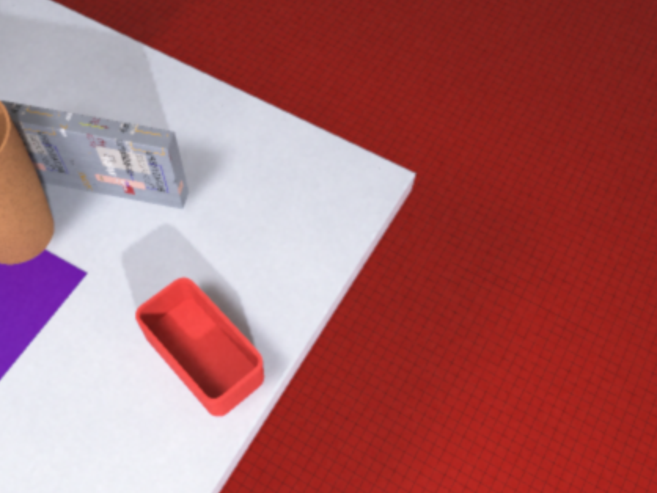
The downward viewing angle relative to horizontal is 59 deg.
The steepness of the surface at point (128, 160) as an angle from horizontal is 90 deg.
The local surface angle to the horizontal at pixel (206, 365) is 0 deg.
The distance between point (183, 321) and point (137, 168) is 12.5 centimetres.
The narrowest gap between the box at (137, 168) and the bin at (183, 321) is 8.4 centimetres.
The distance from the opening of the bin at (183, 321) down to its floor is 3.2 centimetres.
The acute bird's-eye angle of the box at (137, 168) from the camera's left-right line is 11 deg.
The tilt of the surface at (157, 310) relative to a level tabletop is 88 deg.
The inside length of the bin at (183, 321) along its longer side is 9.0 centimetres.
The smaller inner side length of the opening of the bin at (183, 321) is 4.5 centimetres.
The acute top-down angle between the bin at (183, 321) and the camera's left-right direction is 47 deg.
